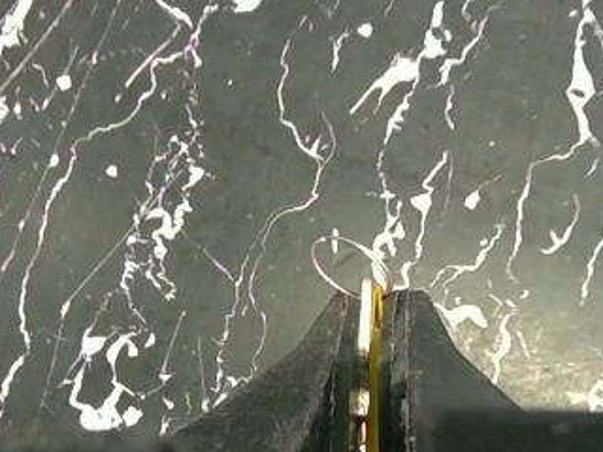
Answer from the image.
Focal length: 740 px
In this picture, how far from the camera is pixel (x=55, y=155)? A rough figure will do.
0.34 m
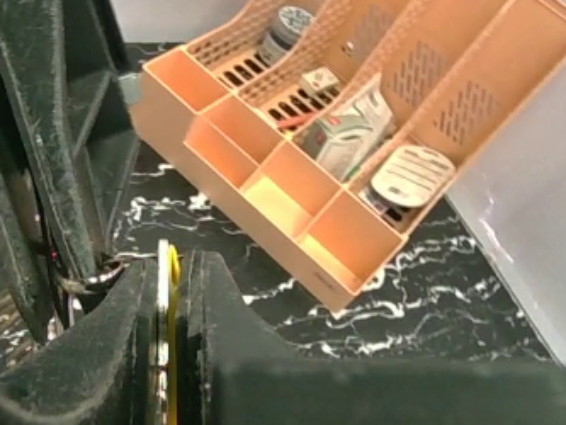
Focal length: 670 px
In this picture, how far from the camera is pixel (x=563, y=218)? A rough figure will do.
0.82 m
